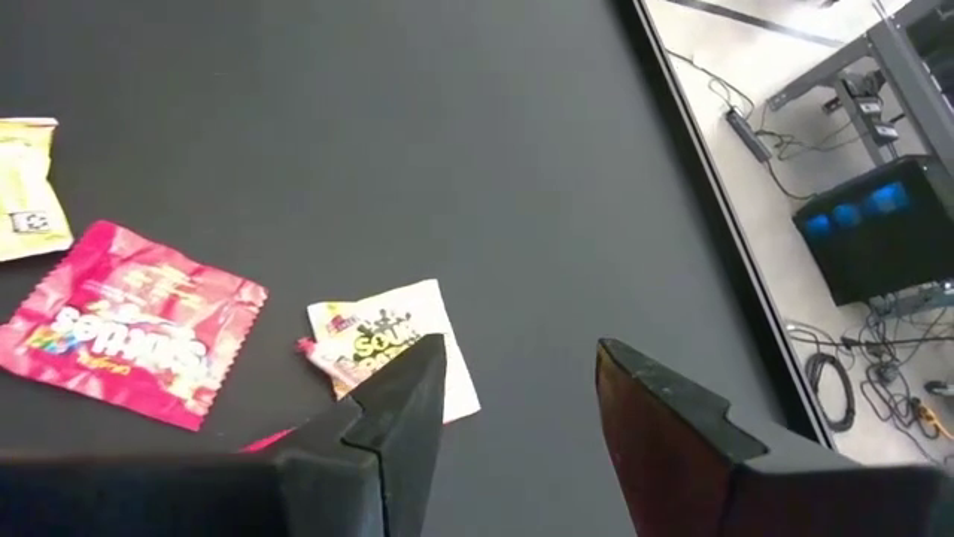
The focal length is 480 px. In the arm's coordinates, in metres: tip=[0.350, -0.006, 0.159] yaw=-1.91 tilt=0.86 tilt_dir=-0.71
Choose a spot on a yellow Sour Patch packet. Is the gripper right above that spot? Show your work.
Yellow Sour Patch packet: pixel (35, 228)
Where the gripper would land: (375, 428)
Gap right in the image ≈ -0.158 m
Gap up in the image ≈ 0.073 m
Image right, in the arm's axes = (cos(yaw), sin(yaw)) = (cos(-1.91), sin(-1.91)) = (-0.333, -0.943)
Image up, in the arm's axes = (-sin(yaw), cos(yaw)) = (0.943, -0.333)
Move = gap right · image right + gap up · image up = -0.158 · (-0.333, -0.943) + 0.073 · (0.943, -0.333) = (0.121, 0.125) m
New position = tip + move = (0.350, -0.006) + (0.121, 0.125) = (0.471, 0.119) m
Distance to move = √(0.121² + 0.125²) = 0.174 m
Lined up (within 0.02 m)? 0.174 ≥ 0.02, so no
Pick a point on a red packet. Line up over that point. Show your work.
Red packet: pixel (124, 333)
Where the gripper would land: (375, 428)
Gap right in the image ≈ -0.118 m
Gap up in the image ≈ 0.033 m
Image right, in the arm's axes = (cos(yaw), sin(yaw)) = (cos(-1.91), sin(-1.91)) = (-0.333, -0.943)
Image up, in the arm's axes = (-sin(yaw), cos(yaw)) = (0.943, -0.333)
Move = gap right · image right + gap up · image up = -0.118 · (-0.333, -0.943) + 0.033 · (0.943, -0.333) = (0.070, 0.100) m
New position = tip + move = (0.350, -0.006) + (0.070, 0.100) = (0.420, 0.094) m
Distance to move = √(0.070² + 0.100²) = 0.122 m
Lined up already (within 0.02 m)? 0.122 ≥ 0.02, so no
